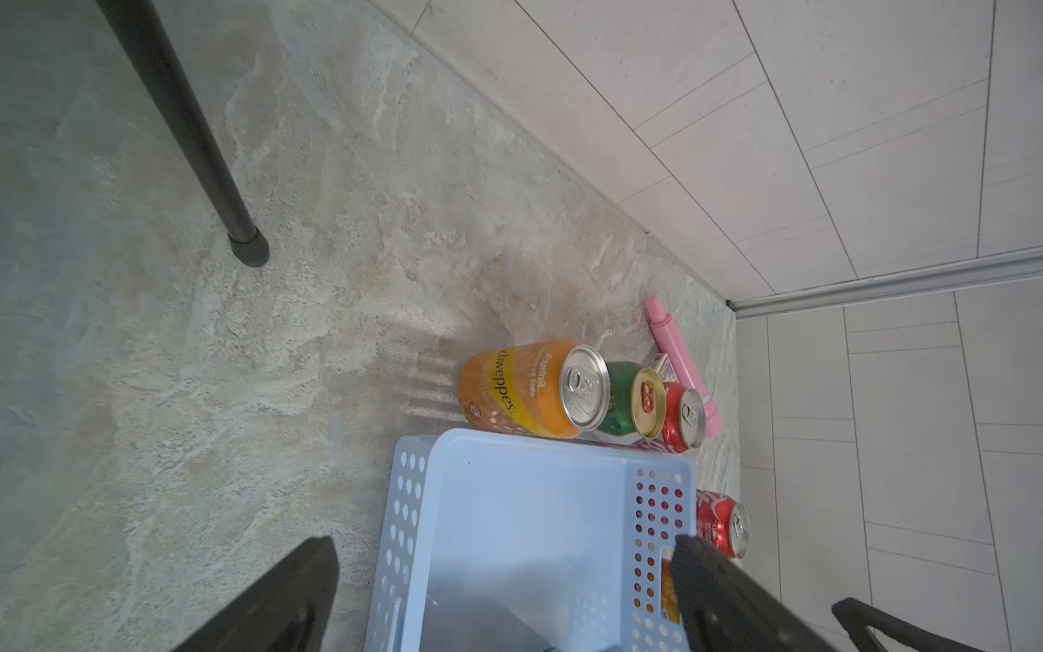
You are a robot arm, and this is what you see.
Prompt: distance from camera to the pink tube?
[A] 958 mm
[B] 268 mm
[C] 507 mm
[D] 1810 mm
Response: [C] 507 mm

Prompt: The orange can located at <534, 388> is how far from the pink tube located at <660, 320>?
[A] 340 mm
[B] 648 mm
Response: [A] 340 mm

